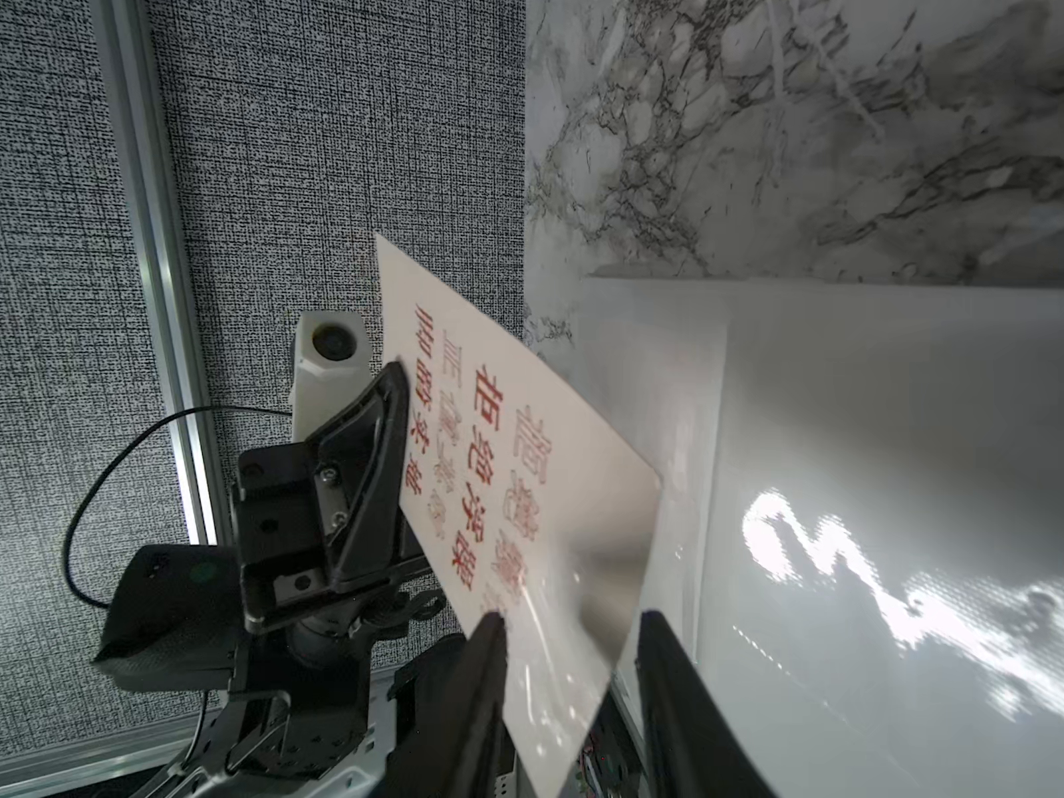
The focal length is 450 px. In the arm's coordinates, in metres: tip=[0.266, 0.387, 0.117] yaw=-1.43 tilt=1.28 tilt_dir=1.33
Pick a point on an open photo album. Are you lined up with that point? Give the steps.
Open photo album: pixel (919, 483)
Where the gripper would land, going straight down: (584, 639)
Gap right in the image ≈ 0.008 m
Gap up in the image ≈ 0.027 m
Image right, in the arm's axes = (cos(yaw), sin(yaw)) = (cos(-1.43), sin(-1.43)) = (0.140, -0.990)
Image up, in the arm's axes = (-sin(yaw), cos(yaw)) = (0.990, 0.140)
Move = gap right × image right + gap up × image up = 0.008 × (0.140, -0.990) + 0.027 × (0.990, 0.140) = (0.028, -0.004) m
Target = tip + move = (0.266, 0.387) + (0.028, -0.004) = (0.294, 0.383) m
Length of the move = √(0.028² + (-0.004)²) = 0.028 m
Lined up (within 0.02 m)? 0.028 ≥ 0.02, so no
